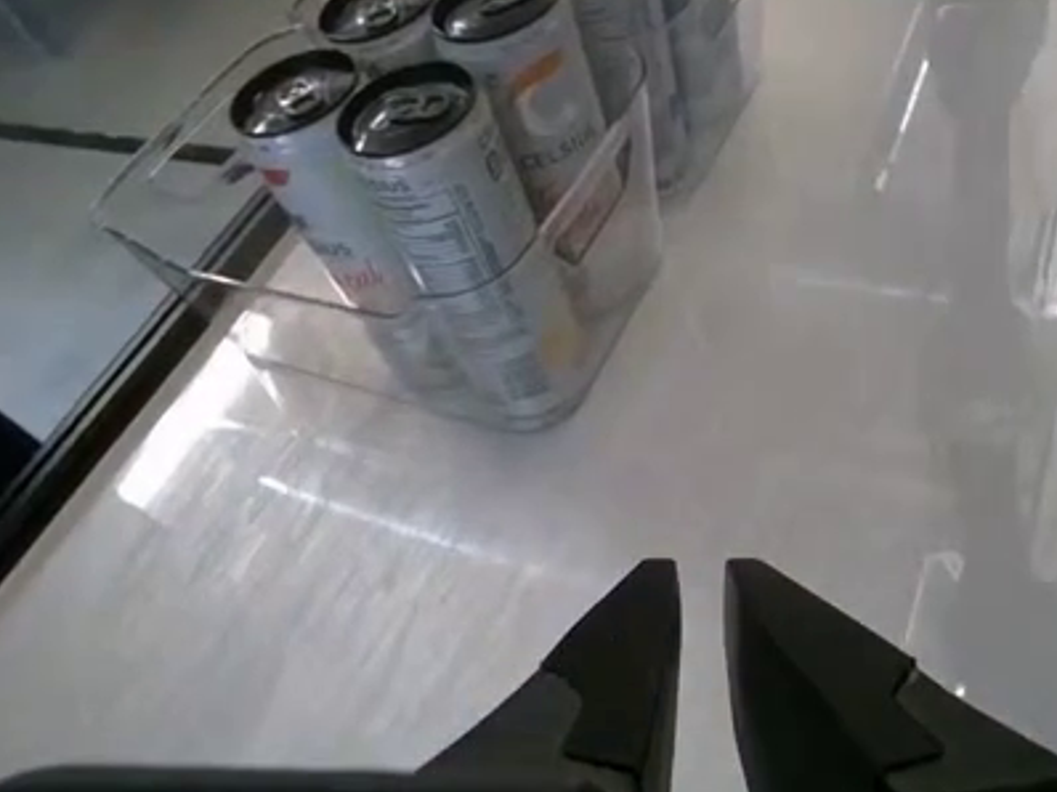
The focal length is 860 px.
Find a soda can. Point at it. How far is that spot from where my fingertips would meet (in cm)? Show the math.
Where the fingertips would meet: at (712, 601), depth ≈ 11.0 cm
Soda can: at (418, 123), depth ≈ 30.0 cm
Forward = object depth - fingertip depth = 30.0 - 11.0 = 19.0 cm
Right of the fingertips ≈ -8.5 cm
Down from the fingertips ≈ -13.4 cm
Straight-line distance = √(forward² + right² + down²) = √(19.0² + (-8.5)² + (-13.4)²) = 24.8 cm
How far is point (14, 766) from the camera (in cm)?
37.5
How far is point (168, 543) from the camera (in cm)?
43.0
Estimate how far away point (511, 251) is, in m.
0.323
